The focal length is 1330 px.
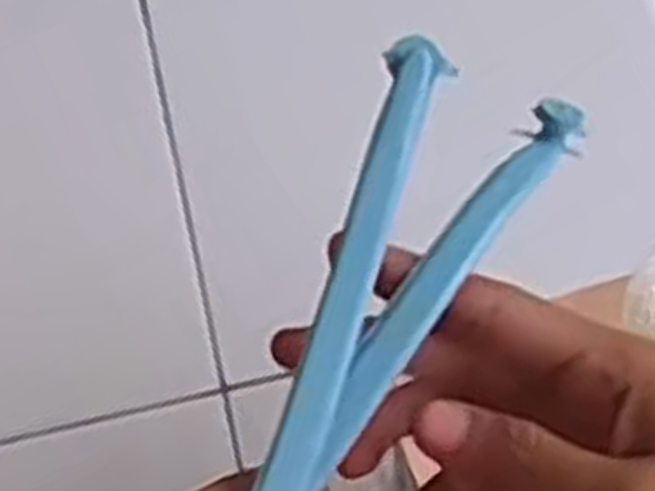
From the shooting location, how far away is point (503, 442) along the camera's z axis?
0.302 metres

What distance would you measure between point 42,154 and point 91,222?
0.061 metres

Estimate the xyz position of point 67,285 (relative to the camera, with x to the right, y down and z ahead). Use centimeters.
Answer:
(-18.8, 2.9, 99.6)

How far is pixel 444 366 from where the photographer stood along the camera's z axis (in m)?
0.324

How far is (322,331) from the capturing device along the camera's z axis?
0.309 metres

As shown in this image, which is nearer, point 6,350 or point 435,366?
point 435,366

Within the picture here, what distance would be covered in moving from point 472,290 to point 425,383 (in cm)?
2.8

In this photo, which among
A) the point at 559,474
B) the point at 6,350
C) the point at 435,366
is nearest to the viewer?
the point at 559,474

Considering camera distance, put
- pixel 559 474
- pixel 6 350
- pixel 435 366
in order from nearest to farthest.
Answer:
pixel 559 474, pixel 435 366, pixel 6 350

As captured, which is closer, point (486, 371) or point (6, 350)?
point (486, 371)

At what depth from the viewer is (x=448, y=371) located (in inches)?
12.75

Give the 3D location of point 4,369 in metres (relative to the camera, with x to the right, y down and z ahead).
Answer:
(-0.228, 0.088, 0.976)

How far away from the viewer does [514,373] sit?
31.5 cm

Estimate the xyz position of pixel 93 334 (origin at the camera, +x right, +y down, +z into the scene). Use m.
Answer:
(-0.168, 0.064, 0.987)

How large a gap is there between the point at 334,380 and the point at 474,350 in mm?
36

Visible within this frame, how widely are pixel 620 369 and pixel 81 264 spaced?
2.425 feet

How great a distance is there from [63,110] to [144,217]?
0.321 feet

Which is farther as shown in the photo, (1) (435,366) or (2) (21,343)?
(2) (21,343)

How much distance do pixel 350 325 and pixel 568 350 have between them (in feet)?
0.166

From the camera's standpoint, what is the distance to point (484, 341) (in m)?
0.314

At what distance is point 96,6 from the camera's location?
1.007m

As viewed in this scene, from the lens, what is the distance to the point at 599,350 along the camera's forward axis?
0.305 meters

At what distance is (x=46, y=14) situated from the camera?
3.280 ft
